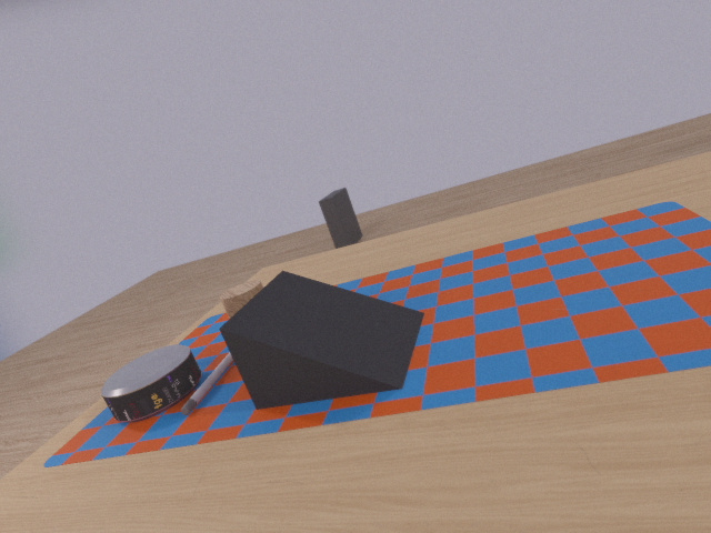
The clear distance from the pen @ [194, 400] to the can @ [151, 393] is 11 millimetres.
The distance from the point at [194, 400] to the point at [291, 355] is 127 millimetres.
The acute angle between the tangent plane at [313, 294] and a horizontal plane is 31 deg.
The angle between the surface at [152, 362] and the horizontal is 0 deg.
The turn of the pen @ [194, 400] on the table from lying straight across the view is 78 deg.
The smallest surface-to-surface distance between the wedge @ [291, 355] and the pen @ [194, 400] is 70 millimetres.
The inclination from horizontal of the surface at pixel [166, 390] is 90 deg.
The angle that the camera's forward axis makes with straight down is 75 deg.
